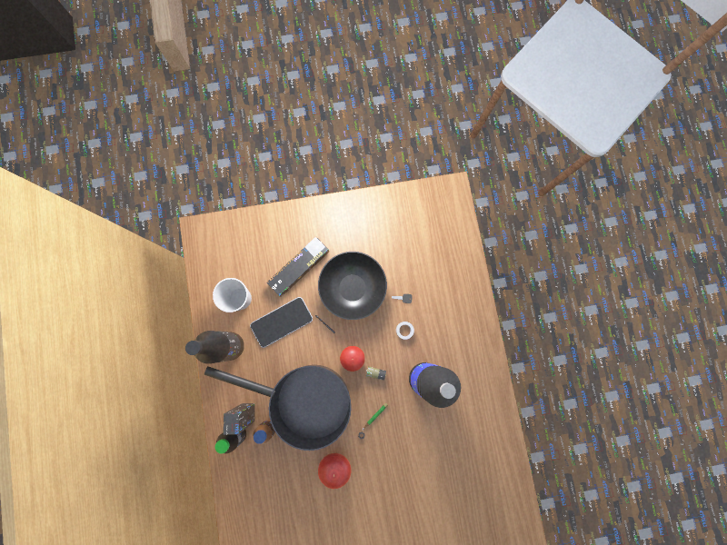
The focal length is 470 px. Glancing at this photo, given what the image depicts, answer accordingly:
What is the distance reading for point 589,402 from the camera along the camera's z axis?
1.864 meters

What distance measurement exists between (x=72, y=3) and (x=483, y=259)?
211.7 cm

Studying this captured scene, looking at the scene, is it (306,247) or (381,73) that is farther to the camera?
(381,73)

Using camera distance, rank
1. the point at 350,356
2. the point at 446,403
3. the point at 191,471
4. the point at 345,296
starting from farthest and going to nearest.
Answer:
the point at 191,471 → the point at 345,296 → the point at 350,356 → the point at 446,403

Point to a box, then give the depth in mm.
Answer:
[298,266], 1264 mm

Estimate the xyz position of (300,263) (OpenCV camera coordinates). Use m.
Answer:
(-0.171, -0.023, 1.265)

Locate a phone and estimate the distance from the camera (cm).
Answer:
(281, 322), 127.0 cm

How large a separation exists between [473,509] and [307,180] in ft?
4.448

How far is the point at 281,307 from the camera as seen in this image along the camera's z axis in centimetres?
127.6

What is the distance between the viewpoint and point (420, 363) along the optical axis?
1.252m

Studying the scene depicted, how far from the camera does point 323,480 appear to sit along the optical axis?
1.157 metres

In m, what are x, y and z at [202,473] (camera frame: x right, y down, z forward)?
(-0.565, 0.705, 1.642)

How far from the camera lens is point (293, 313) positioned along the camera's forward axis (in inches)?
50.18

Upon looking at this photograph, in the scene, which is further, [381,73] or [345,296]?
[381,73]

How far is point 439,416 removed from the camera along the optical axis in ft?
4.110

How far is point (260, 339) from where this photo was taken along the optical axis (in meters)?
1.262

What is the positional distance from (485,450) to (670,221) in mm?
1403

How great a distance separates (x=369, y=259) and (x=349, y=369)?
29.4 centimetres

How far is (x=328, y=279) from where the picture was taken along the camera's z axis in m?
1.276

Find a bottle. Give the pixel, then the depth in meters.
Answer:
(215, 346), 1.051 meters
